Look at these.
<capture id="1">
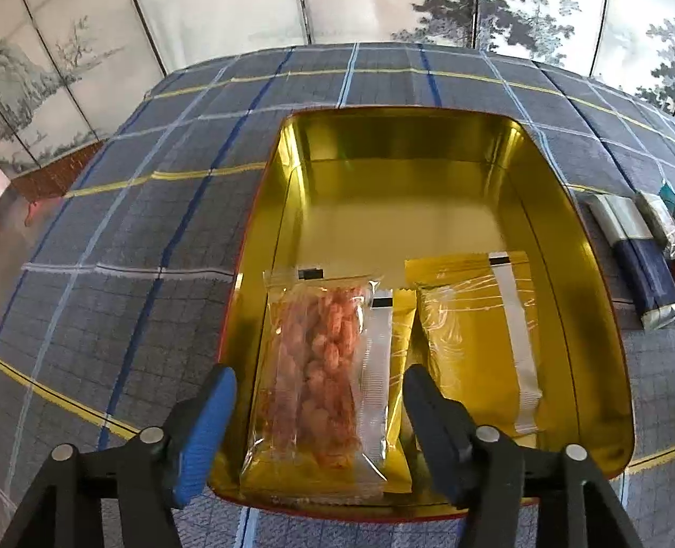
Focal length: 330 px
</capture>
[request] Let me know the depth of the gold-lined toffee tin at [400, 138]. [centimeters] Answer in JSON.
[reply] {"answer_cm": 23.0}
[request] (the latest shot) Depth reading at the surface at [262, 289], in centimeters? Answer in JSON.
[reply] {"answer_cm": 16.2}
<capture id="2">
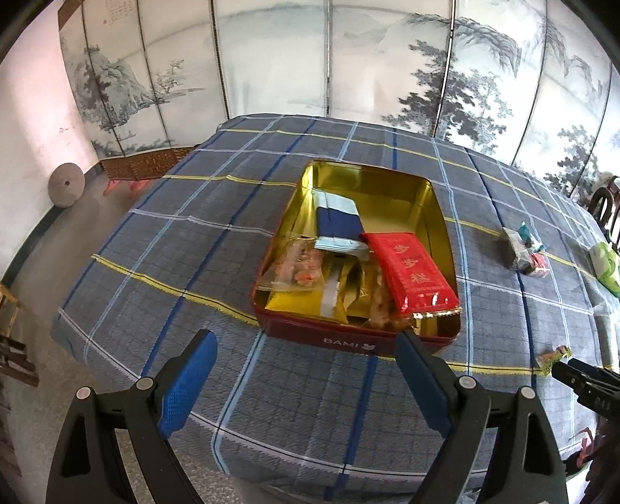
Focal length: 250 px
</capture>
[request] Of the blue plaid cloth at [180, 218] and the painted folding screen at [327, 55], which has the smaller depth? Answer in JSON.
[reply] {"answer": "blue plaid cloth"}
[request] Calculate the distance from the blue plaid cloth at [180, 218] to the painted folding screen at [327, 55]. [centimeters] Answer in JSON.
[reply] {"answer_cm": 94.7}
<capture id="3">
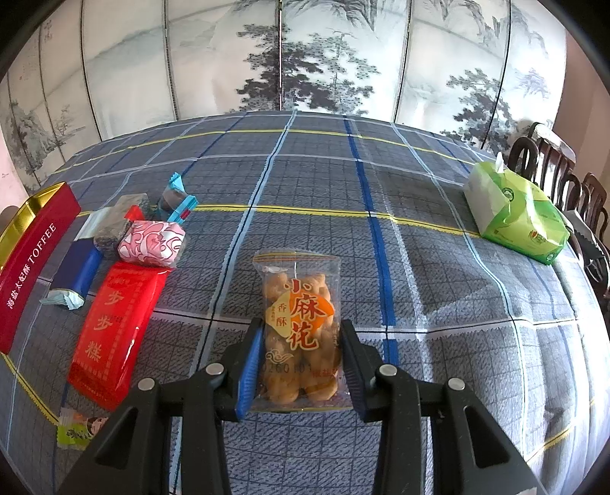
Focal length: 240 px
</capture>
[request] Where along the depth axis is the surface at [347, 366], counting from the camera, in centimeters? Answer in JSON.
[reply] {"answer_cm": 9.3}
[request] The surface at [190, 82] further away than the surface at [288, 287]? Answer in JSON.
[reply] {"answer": true}
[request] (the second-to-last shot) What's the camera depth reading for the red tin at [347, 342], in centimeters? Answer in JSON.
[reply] {"answer_cm": 18.7}
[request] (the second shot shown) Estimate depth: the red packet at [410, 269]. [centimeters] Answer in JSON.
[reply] {"answer_cm": 19.7}
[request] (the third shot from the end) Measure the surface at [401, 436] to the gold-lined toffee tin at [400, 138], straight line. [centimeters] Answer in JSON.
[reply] {"answer_cm": 20.2}
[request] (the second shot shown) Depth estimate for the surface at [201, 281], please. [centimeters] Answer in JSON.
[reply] {"answer_cm": 25.5}
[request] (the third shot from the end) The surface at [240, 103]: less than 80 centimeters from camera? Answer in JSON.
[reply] {"answer": true}
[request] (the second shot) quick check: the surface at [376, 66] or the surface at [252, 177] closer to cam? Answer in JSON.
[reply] {"answer": "surface at [252, 177]"}
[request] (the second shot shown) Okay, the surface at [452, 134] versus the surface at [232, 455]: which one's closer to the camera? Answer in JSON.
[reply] {"answer": "surface at [232, 455]"}
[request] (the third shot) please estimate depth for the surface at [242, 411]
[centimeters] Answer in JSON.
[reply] {"answer_cm": 6.6}
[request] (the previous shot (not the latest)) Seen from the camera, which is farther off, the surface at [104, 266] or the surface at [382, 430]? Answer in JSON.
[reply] {"answer": "surface at [104, 266]"}
